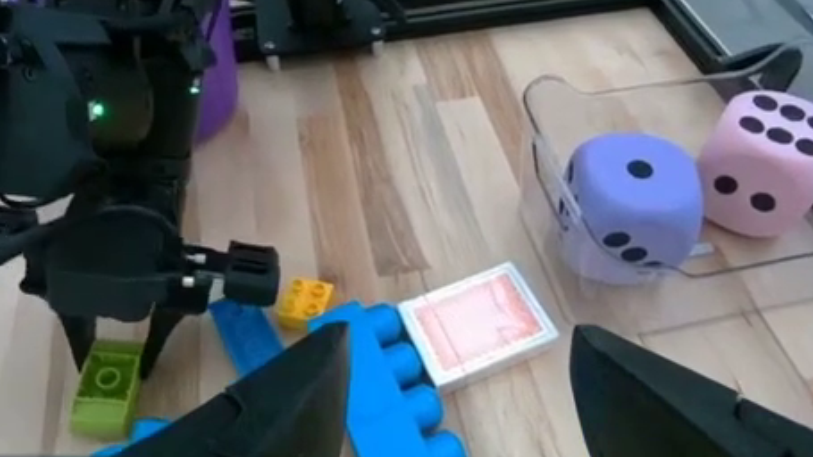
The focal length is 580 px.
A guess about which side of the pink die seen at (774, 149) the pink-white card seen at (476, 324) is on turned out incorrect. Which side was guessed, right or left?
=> right
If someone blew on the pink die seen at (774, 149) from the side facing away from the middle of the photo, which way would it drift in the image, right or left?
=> left
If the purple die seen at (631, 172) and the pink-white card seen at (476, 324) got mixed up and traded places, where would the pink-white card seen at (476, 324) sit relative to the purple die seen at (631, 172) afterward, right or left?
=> right
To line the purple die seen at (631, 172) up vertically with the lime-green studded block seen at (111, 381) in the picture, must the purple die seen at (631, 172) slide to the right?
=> no
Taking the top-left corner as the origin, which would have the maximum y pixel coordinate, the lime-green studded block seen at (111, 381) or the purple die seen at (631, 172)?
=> the lime-green studded block
